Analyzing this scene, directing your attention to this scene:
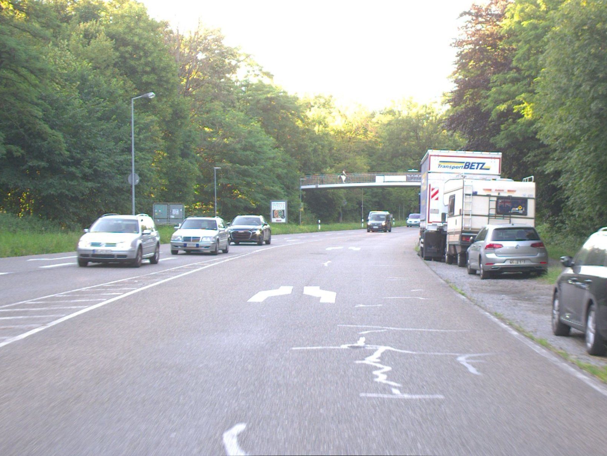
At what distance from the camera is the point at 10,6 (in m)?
62.8

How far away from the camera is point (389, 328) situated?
17.5m

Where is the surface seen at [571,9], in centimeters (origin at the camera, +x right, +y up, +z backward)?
(975, 789, -4711)

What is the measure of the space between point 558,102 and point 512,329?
28360mm

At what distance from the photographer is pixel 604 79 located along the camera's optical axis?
4069 centimetres

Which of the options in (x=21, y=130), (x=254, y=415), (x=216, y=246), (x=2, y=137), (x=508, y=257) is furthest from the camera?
(x=21, y=130)

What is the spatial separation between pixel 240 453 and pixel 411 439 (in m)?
1.23

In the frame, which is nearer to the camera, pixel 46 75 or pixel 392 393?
pixel 392 393

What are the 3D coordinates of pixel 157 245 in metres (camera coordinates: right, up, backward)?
(-4.15, -0.50, -37.10)

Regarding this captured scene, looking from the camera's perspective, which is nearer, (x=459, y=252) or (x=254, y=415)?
(x=254, y=415)

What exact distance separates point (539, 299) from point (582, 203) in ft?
81.4

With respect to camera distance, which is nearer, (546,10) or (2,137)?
(546,10)

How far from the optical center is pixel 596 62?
1551 inches

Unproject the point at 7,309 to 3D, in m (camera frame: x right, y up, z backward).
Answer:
(-4.63, -1.26, -20.37)

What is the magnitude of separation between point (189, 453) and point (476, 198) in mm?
31630

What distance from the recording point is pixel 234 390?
1126cm

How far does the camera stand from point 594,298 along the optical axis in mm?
14145

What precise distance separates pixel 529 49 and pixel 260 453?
45.1 meters

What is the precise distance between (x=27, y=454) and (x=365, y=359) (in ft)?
19.4

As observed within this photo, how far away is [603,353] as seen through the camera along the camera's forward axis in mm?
14343

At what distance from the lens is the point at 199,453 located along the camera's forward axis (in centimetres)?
839

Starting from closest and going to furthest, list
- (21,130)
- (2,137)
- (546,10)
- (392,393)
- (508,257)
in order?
(392,393) → (508,257) → (546,10) → (2,137) → (21,130)

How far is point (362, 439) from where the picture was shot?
8930 millimetres
